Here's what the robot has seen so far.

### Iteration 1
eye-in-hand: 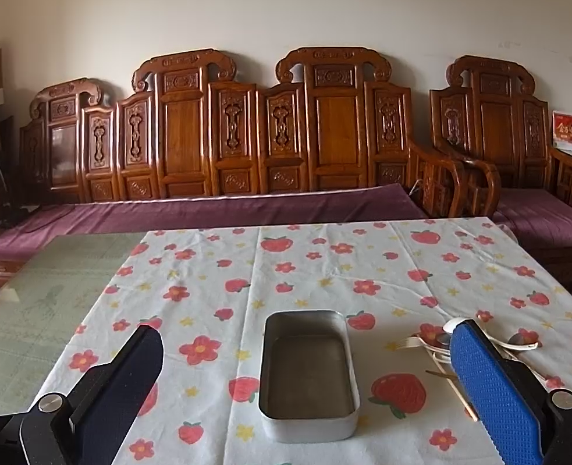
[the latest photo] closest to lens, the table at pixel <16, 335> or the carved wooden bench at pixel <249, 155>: The table

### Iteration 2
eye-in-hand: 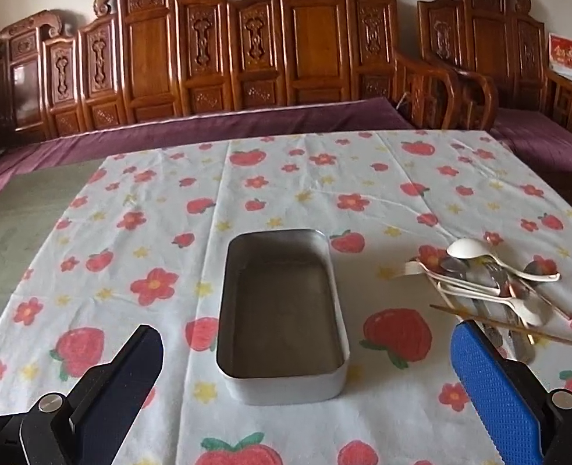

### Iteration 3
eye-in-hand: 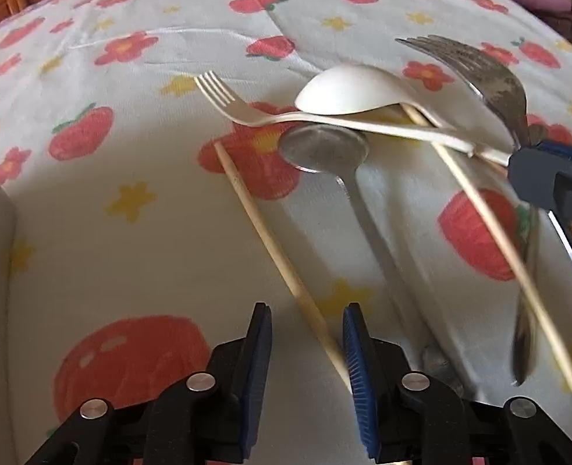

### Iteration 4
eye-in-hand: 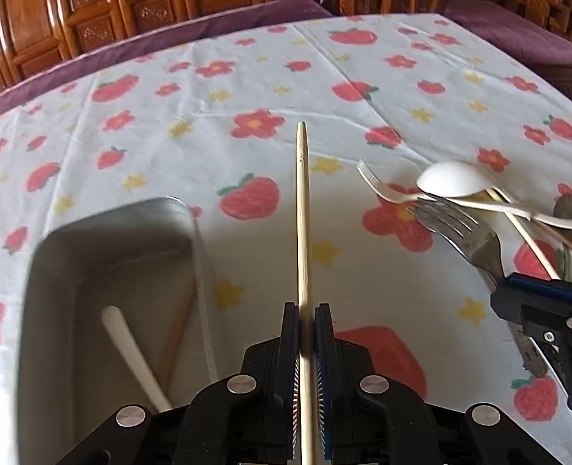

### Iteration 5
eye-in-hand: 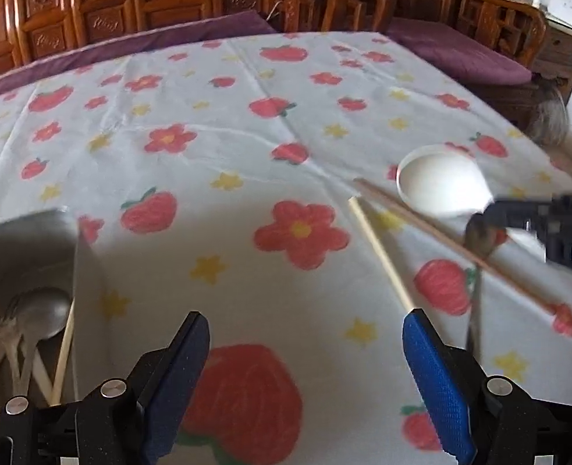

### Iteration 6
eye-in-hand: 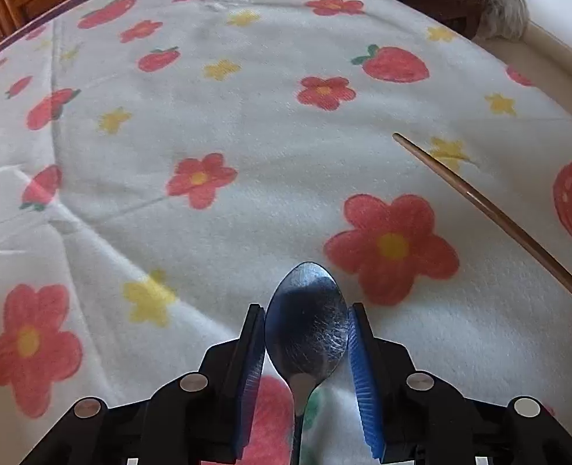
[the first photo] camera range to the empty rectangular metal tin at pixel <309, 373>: 49.8 cm
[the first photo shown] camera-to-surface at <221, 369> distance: 51.4 cm
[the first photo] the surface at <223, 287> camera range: 71.9 cm
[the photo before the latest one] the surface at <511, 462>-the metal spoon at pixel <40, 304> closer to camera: The surface at <511, 462>
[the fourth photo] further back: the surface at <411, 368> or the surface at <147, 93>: The surface at <147, 93>
